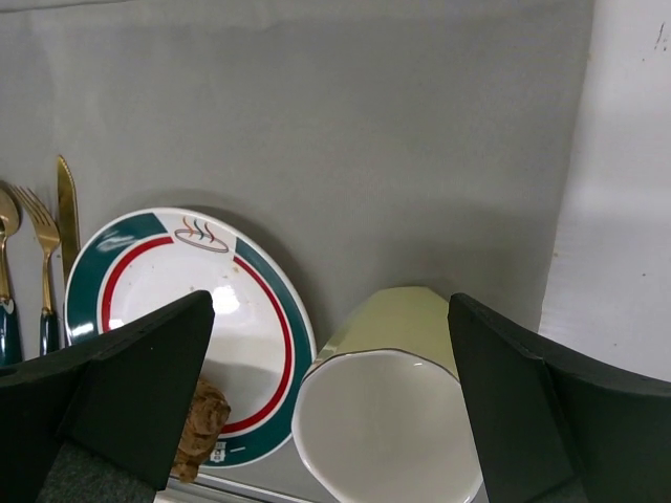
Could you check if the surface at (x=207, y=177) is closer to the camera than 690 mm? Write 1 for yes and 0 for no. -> 1
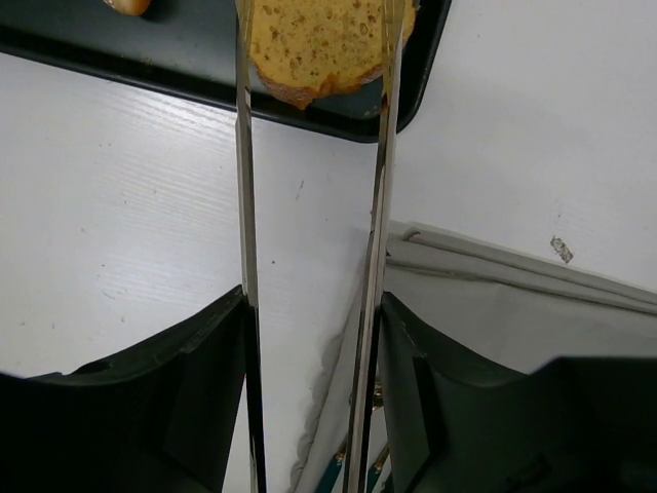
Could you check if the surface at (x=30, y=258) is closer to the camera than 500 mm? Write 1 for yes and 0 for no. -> 1
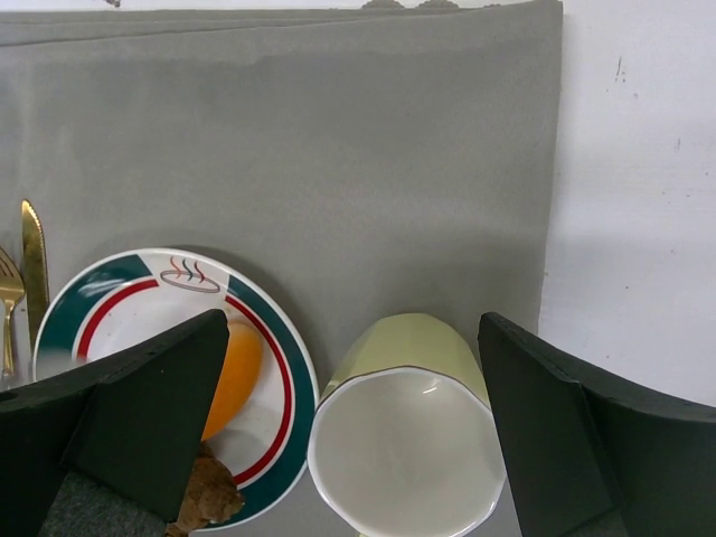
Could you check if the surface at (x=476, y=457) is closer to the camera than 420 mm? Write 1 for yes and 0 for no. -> 1
